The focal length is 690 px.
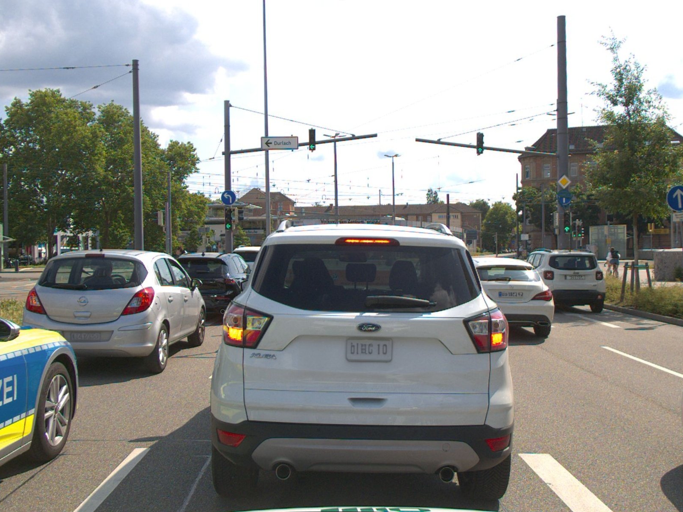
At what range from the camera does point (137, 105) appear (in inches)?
846

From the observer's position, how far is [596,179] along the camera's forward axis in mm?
20977

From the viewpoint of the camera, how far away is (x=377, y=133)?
30931 mm

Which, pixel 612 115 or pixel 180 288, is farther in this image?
pixel 612 115

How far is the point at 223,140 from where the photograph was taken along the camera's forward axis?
29.7 metres

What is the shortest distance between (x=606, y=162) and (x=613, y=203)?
1.84 metres

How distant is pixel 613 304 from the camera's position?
19.9 metres

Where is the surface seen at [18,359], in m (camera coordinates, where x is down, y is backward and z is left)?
(0.62, -4.28, 2.01)

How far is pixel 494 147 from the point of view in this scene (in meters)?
28.5

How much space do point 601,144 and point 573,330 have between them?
9.40 metres

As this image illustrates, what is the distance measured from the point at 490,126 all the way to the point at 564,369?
20.4 meters

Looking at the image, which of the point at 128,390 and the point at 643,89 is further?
the point at 643,89

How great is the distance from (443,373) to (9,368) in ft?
8.60

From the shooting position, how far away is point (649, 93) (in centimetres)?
2008

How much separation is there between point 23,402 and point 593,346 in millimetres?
9525

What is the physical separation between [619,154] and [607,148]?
1.56 meters

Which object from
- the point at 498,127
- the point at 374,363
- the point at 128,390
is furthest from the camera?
the point at 498,127

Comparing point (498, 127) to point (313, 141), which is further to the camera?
point (498, 127)

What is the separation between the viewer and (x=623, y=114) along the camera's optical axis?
20.3 meters

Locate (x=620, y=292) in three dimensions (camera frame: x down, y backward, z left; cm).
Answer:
(110, -2166, -875)

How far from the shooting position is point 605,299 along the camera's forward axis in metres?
18.4

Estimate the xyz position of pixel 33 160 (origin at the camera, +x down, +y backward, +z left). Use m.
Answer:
(-10.56, -79.64, 35.74)

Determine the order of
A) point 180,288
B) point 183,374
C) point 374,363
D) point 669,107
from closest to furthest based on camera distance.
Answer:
point 374,363 < point 183,374 < point 180,288 < point 669,107
